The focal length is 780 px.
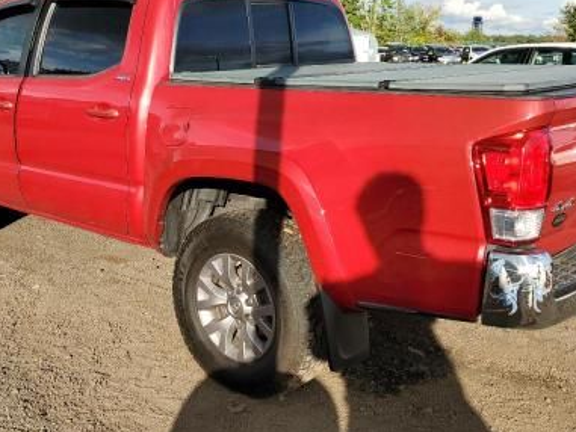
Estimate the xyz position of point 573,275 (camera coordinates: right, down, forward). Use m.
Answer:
(1.07, 0.22, 3.04)

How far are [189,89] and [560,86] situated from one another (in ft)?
5.29

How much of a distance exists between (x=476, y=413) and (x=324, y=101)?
63.4 inches

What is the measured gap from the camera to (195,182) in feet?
12.1

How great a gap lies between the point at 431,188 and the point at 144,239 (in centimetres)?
180

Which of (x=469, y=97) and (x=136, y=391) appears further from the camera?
(x=136, y=391)

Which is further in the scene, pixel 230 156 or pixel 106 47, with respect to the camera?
pixel 106 47

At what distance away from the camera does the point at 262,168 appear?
326cm

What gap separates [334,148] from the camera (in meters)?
3.00

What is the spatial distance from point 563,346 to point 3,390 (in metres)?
2.93

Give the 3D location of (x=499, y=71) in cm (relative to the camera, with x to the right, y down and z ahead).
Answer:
(99, -68, 370)

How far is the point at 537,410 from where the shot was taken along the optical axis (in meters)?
3.65

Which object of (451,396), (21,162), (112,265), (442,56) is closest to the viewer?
(451,396)

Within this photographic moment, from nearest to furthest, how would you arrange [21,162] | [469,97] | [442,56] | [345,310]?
[469,97]
[345,310]
[21,162]
[442,56]

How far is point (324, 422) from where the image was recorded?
3.47 m

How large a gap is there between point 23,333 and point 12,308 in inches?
16.4

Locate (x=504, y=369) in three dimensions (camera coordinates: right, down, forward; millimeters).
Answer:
(1090, 775, 4072)

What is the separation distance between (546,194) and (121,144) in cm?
209

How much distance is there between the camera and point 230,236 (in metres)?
3.48

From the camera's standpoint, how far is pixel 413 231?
2858mm

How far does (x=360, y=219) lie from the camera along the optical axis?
9.79 feet

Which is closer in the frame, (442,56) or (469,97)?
(469,97)

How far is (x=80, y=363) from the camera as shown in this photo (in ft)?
13.0
